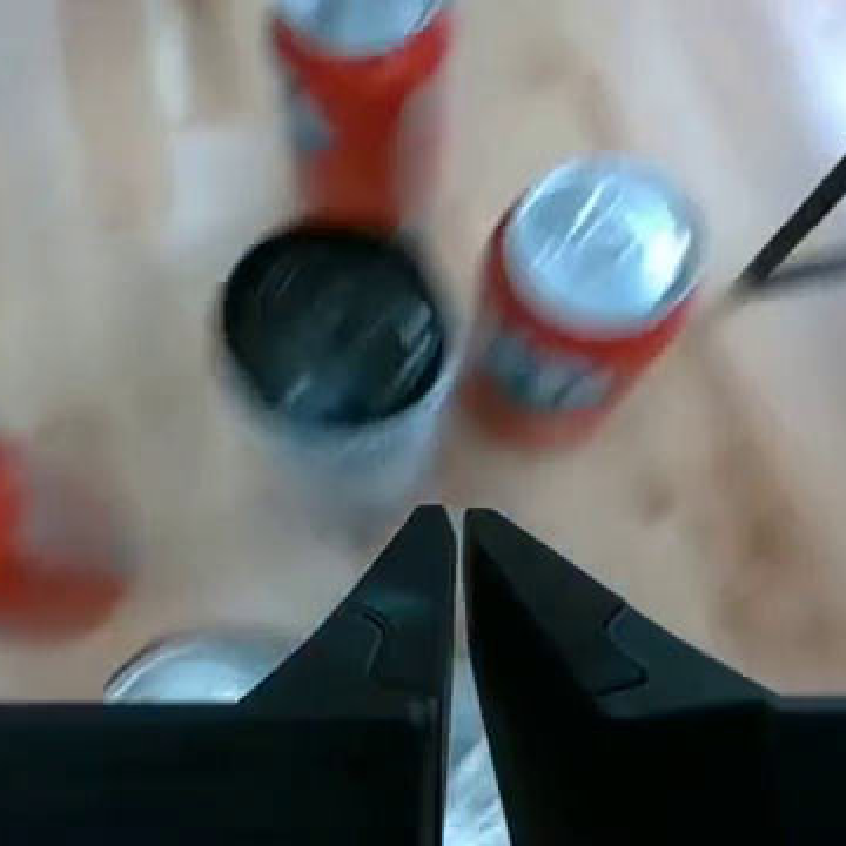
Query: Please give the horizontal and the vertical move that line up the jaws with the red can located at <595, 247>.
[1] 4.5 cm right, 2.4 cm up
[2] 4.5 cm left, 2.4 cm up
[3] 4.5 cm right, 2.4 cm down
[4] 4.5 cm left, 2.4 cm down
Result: [1]
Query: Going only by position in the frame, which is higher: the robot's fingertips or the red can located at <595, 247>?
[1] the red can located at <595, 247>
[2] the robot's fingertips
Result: [1]
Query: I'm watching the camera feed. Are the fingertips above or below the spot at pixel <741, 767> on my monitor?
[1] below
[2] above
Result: [2]
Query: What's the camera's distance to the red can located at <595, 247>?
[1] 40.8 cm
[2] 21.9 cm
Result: [2]
